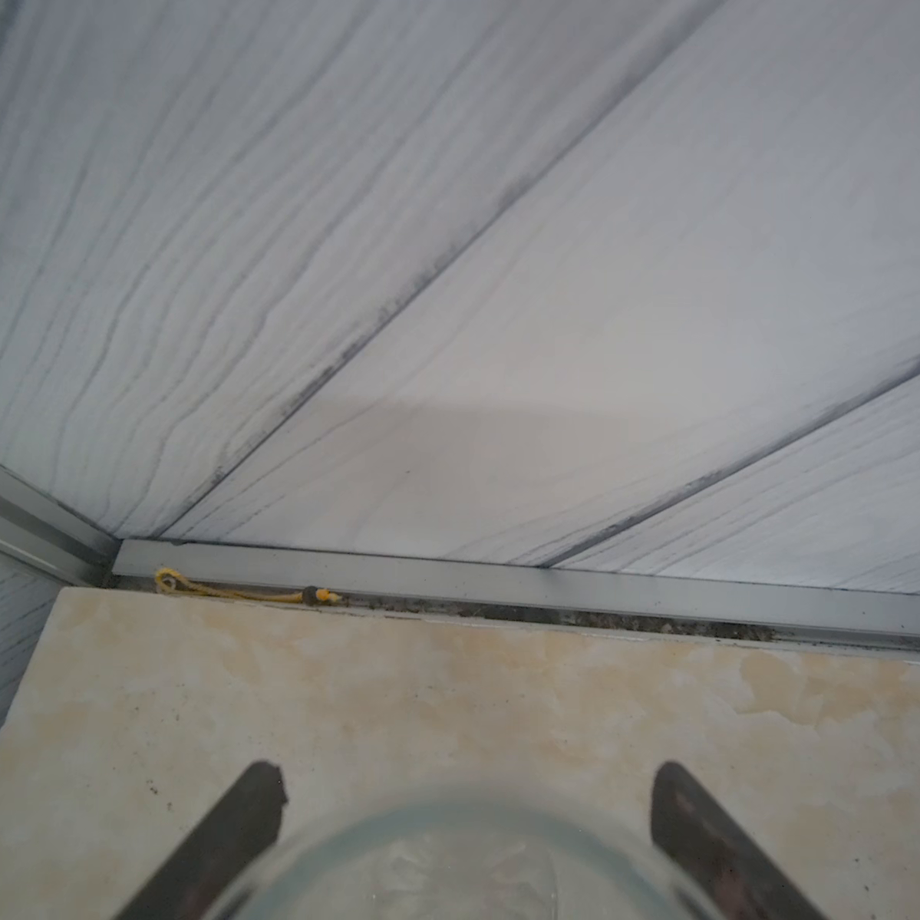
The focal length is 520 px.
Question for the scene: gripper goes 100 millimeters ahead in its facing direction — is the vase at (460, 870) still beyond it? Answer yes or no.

no

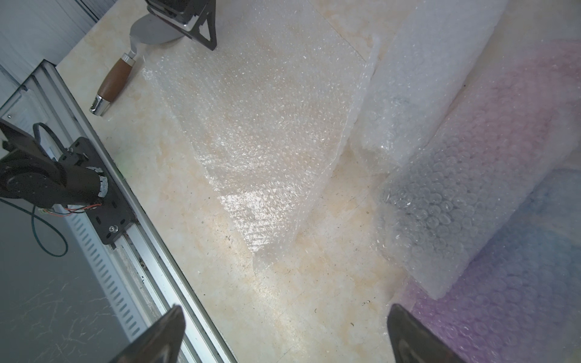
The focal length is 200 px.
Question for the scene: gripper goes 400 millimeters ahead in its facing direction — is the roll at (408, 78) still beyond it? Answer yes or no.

no

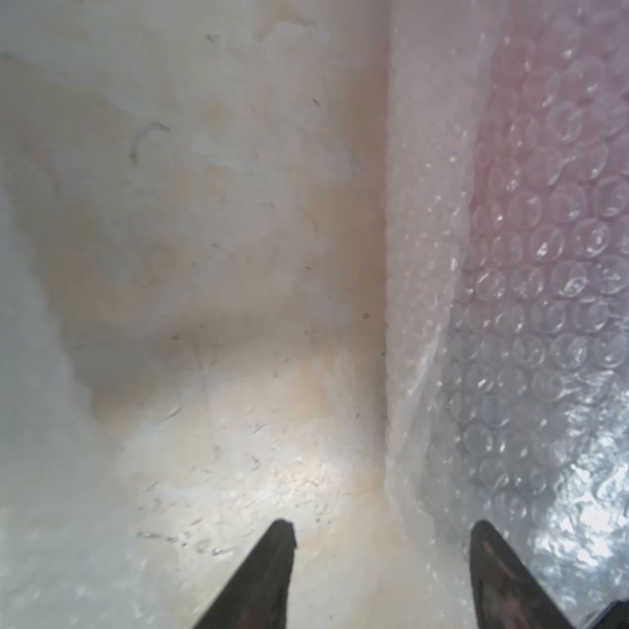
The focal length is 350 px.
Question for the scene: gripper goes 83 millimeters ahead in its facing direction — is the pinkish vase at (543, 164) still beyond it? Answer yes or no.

no

